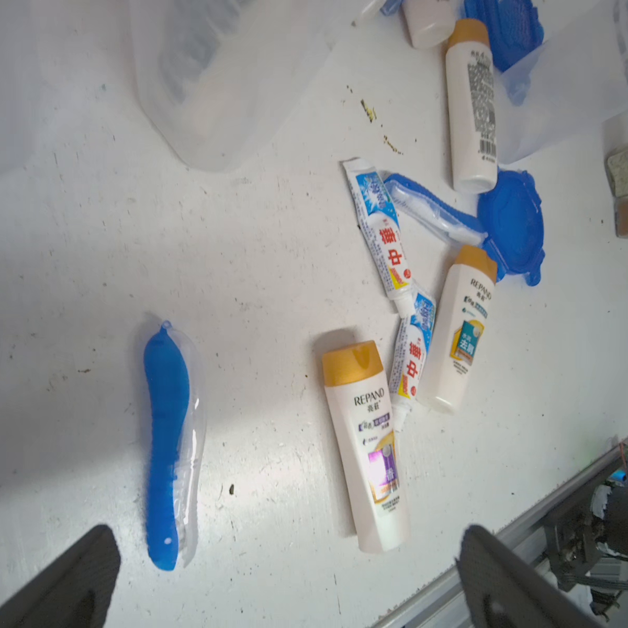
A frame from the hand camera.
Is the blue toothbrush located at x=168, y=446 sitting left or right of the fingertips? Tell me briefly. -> Easy: left.
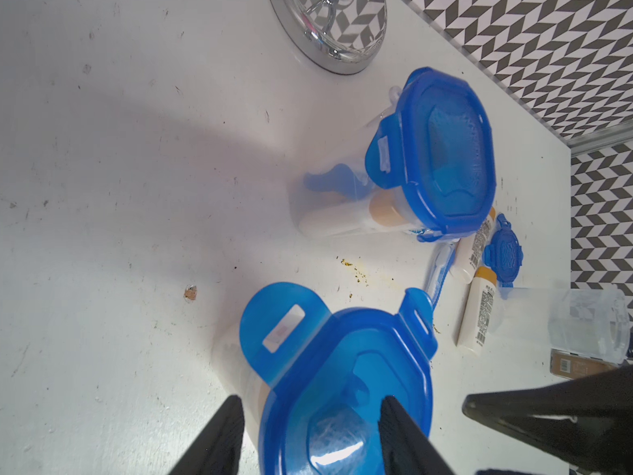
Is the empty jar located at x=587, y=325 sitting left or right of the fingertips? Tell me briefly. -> Easy: right.
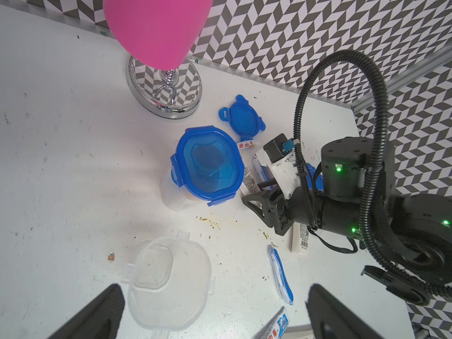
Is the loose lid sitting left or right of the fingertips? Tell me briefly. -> Easy: right.
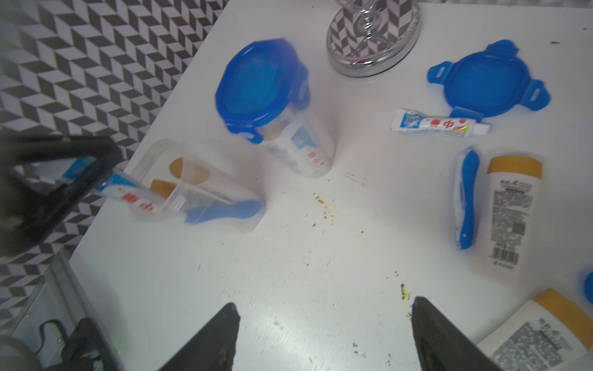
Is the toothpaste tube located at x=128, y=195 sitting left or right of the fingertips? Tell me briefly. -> Easy: left.
